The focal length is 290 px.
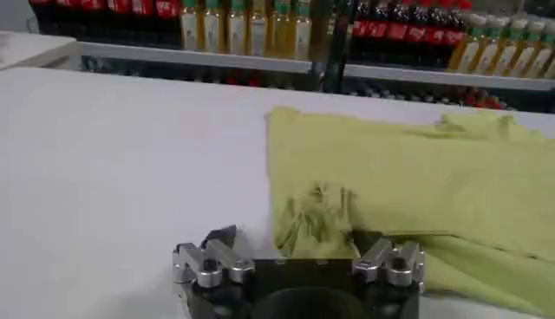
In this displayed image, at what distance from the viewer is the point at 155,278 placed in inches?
7.26

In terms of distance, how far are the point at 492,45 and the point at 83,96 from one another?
127.1 cm

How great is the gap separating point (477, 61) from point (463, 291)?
1155mm

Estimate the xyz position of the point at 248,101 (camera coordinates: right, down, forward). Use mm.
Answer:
(-47, -96, 451)

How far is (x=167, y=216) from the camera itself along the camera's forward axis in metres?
0.231

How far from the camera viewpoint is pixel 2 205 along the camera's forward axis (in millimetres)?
221

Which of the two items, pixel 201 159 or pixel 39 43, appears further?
pixel 39 43

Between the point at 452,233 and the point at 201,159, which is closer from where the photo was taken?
the point at 452,233

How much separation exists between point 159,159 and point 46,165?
99mm

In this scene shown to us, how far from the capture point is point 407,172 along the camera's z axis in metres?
0.330

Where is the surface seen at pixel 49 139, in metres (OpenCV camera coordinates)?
(-0.244, -0.025, 0.303)

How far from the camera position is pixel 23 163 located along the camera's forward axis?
266 millimetres

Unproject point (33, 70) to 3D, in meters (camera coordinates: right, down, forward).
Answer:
(-0.397, -0.150, 0.461)

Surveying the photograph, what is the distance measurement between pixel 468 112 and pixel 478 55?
2.382ft

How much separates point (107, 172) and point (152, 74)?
983mm

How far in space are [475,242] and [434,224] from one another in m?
0.033

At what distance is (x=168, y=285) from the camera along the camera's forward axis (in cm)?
18.1

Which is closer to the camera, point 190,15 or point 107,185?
point 107,185

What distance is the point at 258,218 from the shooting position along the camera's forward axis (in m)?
0.241

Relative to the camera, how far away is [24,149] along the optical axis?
0.284m

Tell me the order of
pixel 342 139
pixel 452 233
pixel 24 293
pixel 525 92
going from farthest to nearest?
1. pixel 525 92
2. pixel 342 139
3. pixel 452 233
4. pixel 24 293

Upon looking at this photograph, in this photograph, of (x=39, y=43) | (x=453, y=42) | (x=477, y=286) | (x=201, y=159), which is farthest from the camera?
(x=453, y=42)

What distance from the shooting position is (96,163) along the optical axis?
0.278 m
